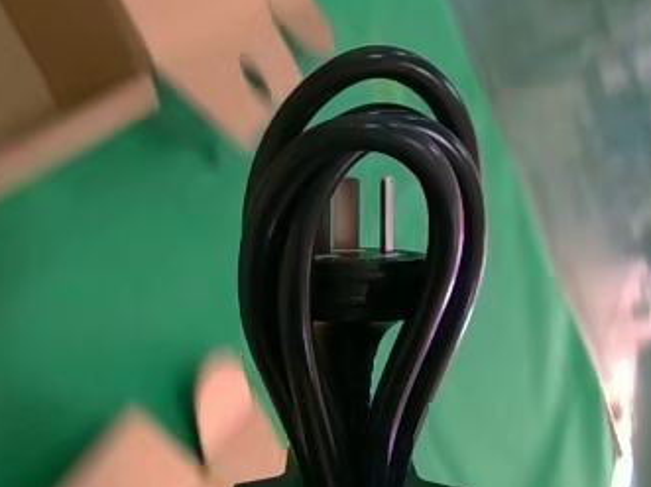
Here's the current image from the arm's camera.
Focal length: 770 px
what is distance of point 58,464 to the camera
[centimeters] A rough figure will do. approx. 29 centimeters
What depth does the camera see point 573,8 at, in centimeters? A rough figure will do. approx. 358 centimeters
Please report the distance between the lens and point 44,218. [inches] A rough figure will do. approx. 12 inches
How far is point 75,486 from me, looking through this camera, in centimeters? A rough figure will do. approx. 29 centimeters
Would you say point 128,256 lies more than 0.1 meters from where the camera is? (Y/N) Y
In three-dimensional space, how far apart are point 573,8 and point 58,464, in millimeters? approx. 3725 millimeters
